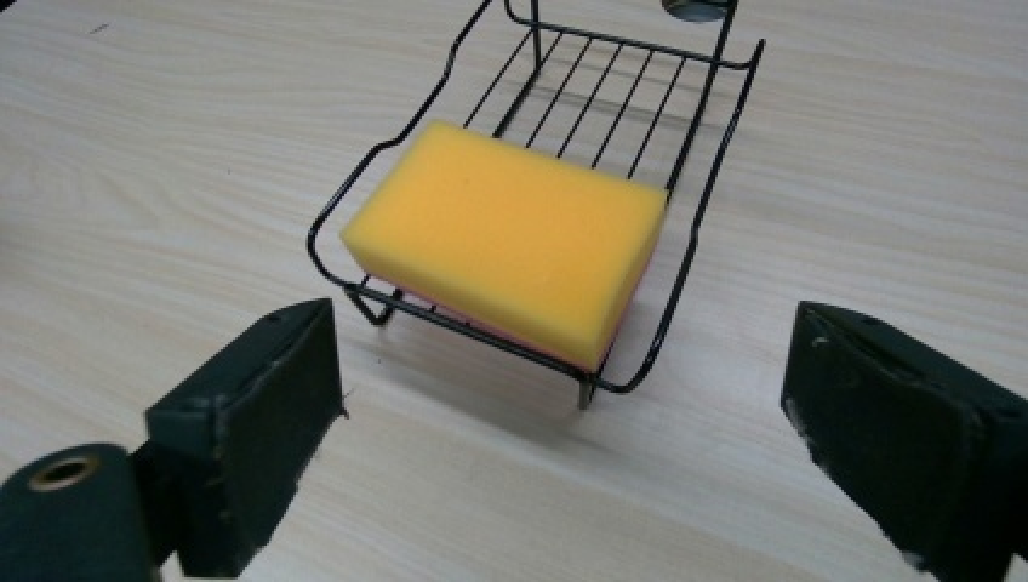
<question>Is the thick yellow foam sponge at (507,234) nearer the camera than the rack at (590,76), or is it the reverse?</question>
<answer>The thick yellow foam sponge is closer.</answer>
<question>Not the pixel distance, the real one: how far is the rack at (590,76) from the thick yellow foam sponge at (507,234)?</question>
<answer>Looks like 18.4cm.</answer>
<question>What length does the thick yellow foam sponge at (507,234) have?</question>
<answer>I'd say 10.8cm.</answer>
